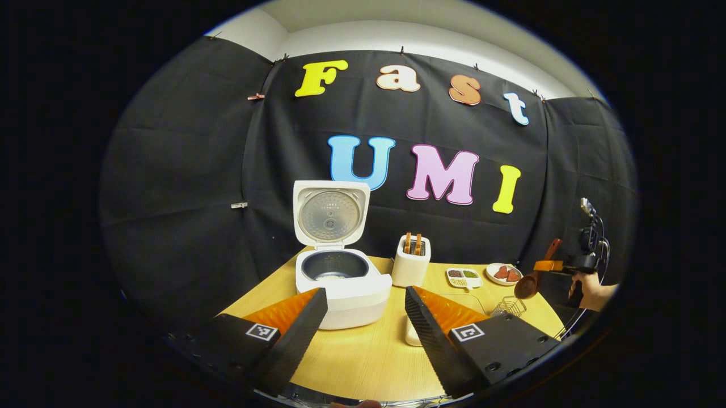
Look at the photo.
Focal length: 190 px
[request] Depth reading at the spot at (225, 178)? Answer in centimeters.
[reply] ~73.6 cm.
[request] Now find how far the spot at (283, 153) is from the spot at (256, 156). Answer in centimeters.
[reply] ~18.4 cm.
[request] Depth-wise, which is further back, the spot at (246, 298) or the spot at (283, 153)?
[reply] The spot at (283, 153).
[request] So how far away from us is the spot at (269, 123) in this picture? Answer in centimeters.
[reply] ~82.8 cm.
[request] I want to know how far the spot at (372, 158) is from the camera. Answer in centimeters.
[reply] ~85.7 cm.
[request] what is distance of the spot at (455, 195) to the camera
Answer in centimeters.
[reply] ~83.1 cm.
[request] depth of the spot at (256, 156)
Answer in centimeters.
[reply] ~86.3 cm.
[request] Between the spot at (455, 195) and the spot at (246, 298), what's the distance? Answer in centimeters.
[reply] ~102.8 cm.
